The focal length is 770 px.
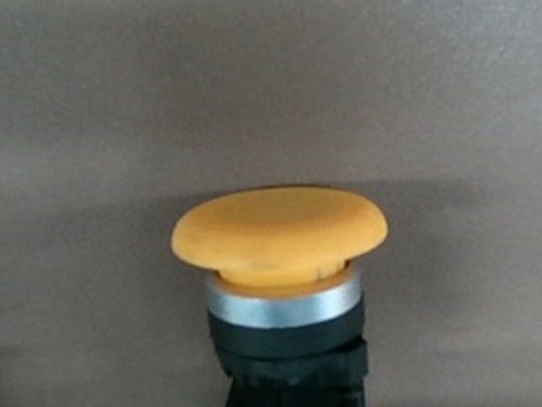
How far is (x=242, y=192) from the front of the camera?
0.511 ft

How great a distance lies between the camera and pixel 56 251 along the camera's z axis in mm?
166

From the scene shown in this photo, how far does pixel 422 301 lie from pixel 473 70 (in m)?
0.050

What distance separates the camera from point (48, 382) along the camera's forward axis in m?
0.174

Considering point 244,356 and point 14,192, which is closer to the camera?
point 244,356

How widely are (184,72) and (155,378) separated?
6.8 cm

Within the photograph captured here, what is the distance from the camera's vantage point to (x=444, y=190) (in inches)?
6.18

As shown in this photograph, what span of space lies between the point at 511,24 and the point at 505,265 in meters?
0.050

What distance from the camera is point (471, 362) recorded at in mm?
165

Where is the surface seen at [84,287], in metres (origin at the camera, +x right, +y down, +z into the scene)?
(-0.040, 0.018, 0.168)

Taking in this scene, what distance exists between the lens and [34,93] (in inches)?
6.23

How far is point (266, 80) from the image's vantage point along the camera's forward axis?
0.154 m

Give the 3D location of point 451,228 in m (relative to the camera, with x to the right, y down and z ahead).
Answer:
(0.038, 0.005, 0.159)

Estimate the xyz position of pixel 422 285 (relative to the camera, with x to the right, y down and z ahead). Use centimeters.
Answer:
(3.3, 1.8, 16.2)

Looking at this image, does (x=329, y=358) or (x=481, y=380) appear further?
(x=481, y=380)

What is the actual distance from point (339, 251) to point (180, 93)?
1.87 inches

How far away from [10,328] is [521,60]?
0.122 m

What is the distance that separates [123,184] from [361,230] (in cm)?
5.3

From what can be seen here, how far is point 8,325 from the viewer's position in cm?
17.1

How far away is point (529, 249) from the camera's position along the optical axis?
0.520 ft
